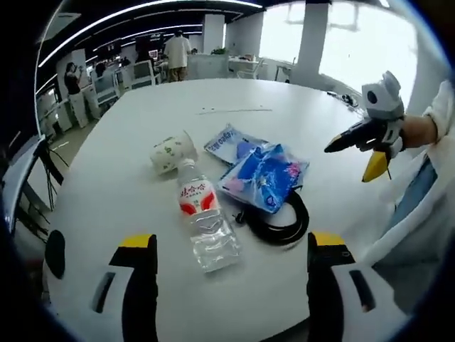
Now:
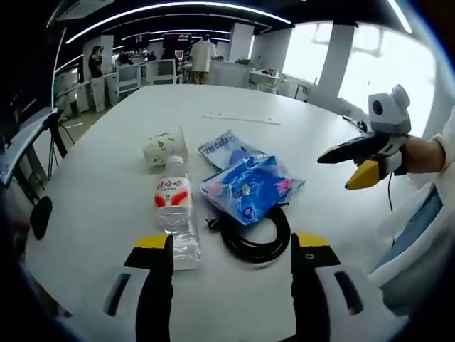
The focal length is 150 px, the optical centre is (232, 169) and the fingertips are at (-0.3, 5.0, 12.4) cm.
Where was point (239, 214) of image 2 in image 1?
[264, 203]
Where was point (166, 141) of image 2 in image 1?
[173, 146]
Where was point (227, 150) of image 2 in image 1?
[232, 144]
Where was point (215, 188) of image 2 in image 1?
[236, 184]
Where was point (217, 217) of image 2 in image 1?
[241, 211]
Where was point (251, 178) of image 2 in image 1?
[264, 168]
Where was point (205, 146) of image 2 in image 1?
[210, 143]
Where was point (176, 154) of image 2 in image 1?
[187, 157]
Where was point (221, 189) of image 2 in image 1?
[242, 184]
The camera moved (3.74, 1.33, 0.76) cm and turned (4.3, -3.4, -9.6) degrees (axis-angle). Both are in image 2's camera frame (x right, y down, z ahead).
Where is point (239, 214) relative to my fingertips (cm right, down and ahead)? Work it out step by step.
Match in image 1: (264, 203)
Lens distortion: small
Without the rotation = (264, 203) rotated by (-4.3, 3.4, 9.6) degrees = (267, 221)
Shift in x = 267 - 239 = 28 px
Pixels from centre = 267 - 232 = 35 px
Depth = (focal length * move right - pixels from centre * move ahead) / shift = (150 * 3.74 - 35 * 0.76) / 28 = (561 - 26.6) / 28 = 534.4 / 28 = 19.1 cm
Right of the camera: about 1.0 cm
Down from the camera: about 5.9 cm
Offset = (right, down, depth) - fingertips = (1.0, 5.9, 19.1) - (-0.3, 5.0, 12.4) = (1.3, 0.9, 6.7) cm
Between the fingers? no
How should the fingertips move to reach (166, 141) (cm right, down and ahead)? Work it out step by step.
Match in image 1: (173, 146)
Lens distortion: too large to triangulate
Depth by eye: about 25.0 cm
Right of the camera: about -12.0 cm
Down from the camera: about -5.0 cm
Offset = (right, down, depth) - fingertips = (-12.0, -5.0, 25.0) - (-0.3, 5.0, 12.4) = (-11.7, -10.0, 12.6) cm
Between the fingers? no
